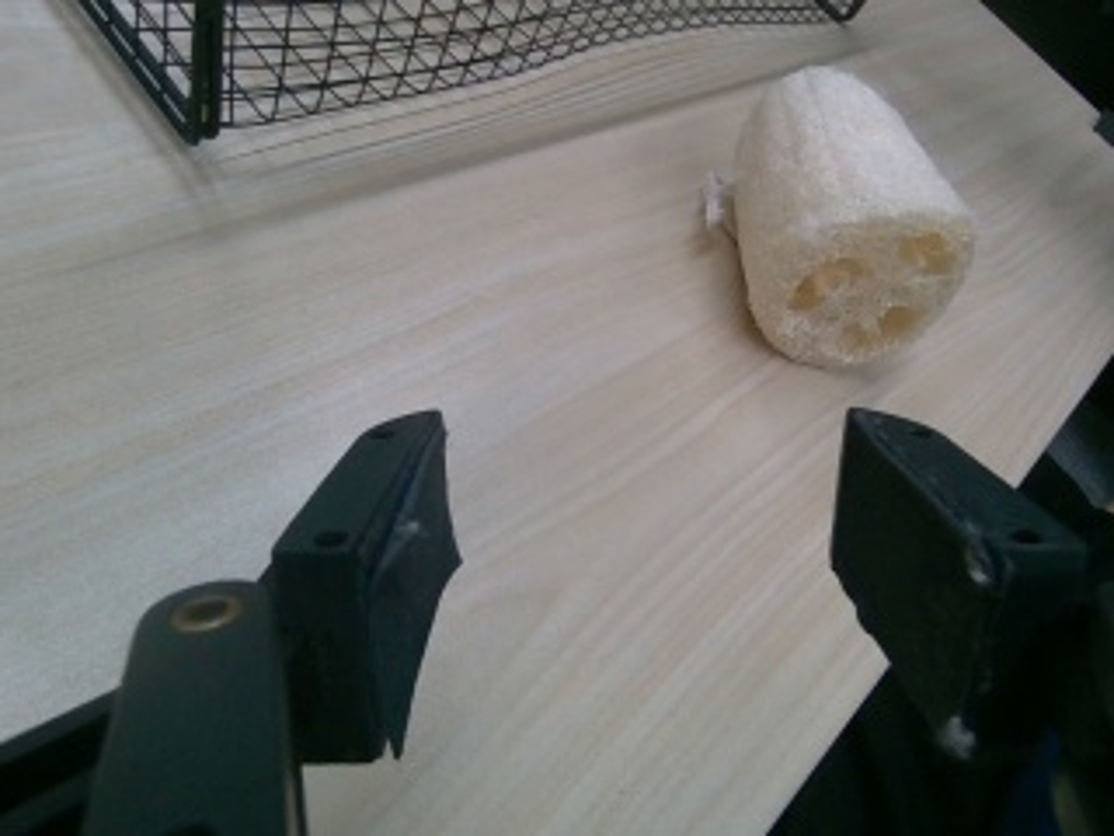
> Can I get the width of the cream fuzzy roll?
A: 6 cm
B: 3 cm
A: 6 cm
